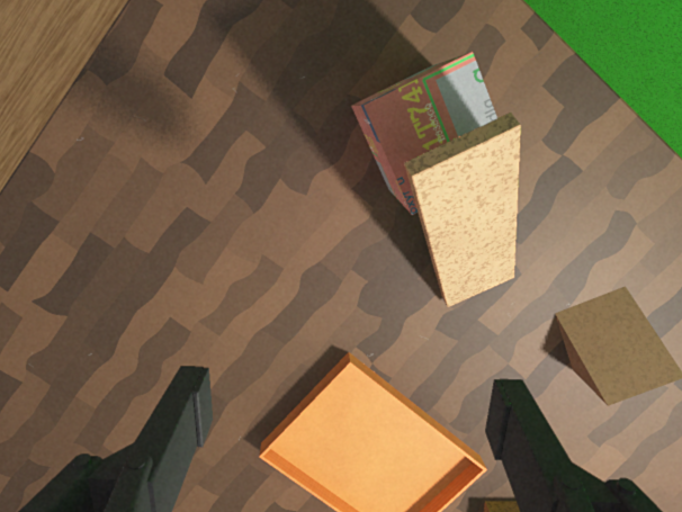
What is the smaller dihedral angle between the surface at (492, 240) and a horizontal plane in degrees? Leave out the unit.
44
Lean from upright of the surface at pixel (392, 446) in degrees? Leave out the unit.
90
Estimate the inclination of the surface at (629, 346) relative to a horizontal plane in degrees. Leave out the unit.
43
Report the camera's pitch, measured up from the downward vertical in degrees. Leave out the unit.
17
